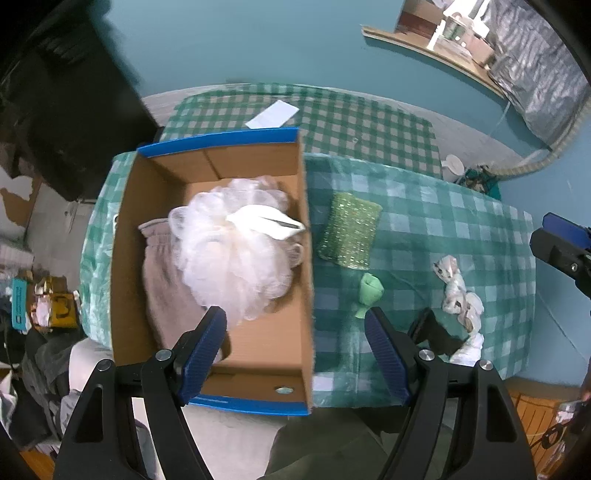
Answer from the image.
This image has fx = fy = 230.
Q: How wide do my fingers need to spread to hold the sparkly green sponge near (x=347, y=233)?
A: 74mm
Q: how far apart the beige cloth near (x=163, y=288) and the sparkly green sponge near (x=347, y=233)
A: 261mm
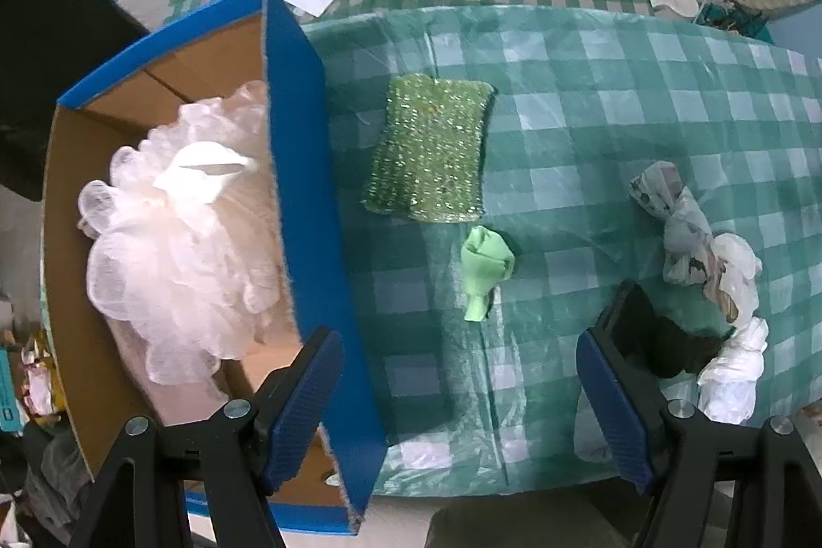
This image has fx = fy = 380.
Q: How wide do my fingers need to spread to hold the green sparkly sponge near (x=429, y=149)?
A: 74mm
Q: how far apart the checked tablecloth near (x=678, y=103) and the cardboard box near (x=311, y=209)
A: 296mm
